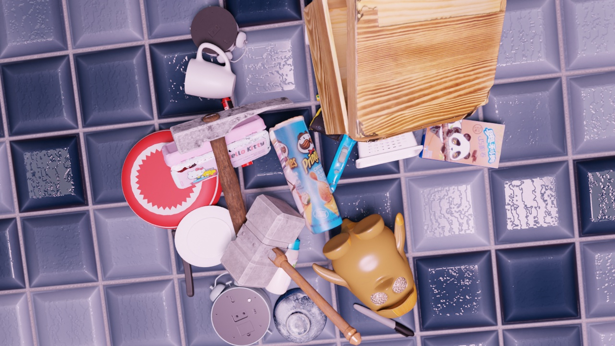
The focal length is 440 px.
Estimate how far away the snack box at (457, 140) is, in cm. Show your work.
Edge pixels: (424, 136), (501, 147)
Actual span ≈ 15.5 cm
Span in pixels = √((501 − 424)² + (147 − 136)²) = 78 px
Distance from the camera = focal length × actual span ÷ span in pixels = 440 × 15.5 ÷ 78 = 87.4 cm
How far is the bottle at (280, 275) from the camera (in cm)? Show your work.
Edge pixels: (299, 239), (270, 292)
Actual span ≈ 12.4 cm
Span in pixels = √((299 − 270)² + (292 − 239)²) = 60 px
Distance from the camera = focal length × actual span ÷ span in pixels = 440 × 12.4 ÷ 60 = 90.9 cm
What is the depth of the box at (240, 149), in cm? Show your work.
Edge pixels: (168, 166), (268, 132)
Actual span ≈ 20.6 cm
Span in pixels = √((268 − 168)² + (166 − 132)²) = 106 px
Distance from the camera = focal length × actual span ÷ span in pixels = 440 × 20.6 ÷ 106 = 85.5 cm
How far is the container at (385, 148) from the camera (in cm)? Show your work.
Edge pixels: (355, 160), (423, 147)
Actual span ≈ 13.5 cm
Span in pixels = √((423 − 355)² + (160 − 147)²) = 69 px
Distance from the camera = focal length × actual span ÷ span in pixels = 440 × 13.5 ÷ 69 = 86.1 cm
